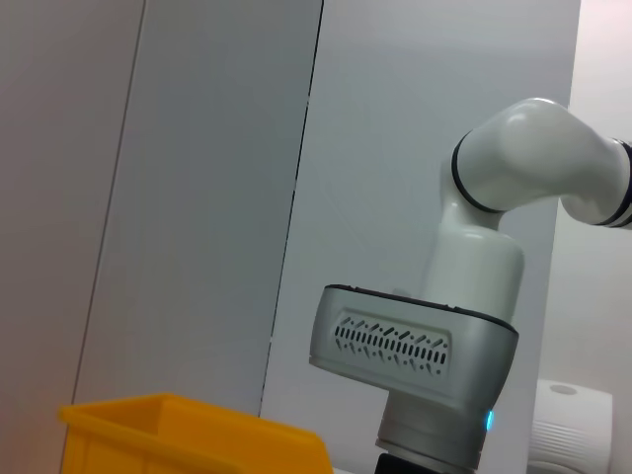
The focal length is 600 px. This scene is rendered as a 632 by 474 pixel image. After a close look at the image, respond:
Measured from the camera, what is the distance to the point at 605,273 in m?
2.71

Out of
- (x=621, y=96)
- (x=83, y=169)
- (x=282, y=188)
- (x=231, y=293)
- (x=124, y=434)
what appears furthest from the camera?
(x=621, y=96)

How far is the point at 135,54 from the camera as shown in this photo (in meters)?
0.64

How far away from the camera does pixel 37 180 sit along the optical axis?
1.773ft

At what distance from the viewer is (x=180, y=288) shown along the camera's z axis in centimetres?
74.5

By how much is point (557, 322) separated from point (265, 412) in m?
2.14

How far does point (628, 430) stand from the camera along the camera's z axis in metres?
2.61

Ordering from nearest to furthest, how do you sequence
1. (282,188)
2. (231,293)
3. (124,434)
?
(124,434) → (231,293) → (282,188)

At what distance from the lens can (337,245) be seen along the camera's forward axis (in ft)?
3.18

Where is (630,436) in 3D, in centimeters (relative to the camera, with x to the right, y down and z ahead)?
(137.7, 84.6, 260.1)

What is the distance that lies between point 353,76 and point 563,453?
7.358 feet

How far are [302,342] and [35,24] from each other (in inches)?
23.93

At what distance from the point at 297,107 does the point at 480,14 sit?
31.8cm

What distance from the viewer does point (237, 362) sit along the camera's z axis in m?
0.89

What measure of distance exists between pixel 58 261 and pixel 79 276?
3.1 centimetres

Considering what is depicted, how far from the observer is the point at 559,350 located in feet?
8.92

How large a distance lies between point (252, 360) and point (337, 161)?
34.9 centimetres

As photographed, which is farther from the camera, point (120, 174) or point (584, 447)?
point (584, 447)

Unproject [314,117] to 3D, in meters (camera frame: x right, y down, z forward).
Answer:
(0.009, -0.208, 1.013)

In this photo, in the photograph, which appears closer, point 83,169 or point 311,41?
point 83,169

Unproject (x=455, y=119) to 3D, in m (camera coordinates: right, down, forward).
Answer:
(0.226, -0.186, 0.933)

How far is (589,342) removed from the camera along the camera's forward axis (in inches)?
106.10

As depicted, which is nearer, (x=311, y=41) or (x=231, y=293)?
(x=231, y=293)
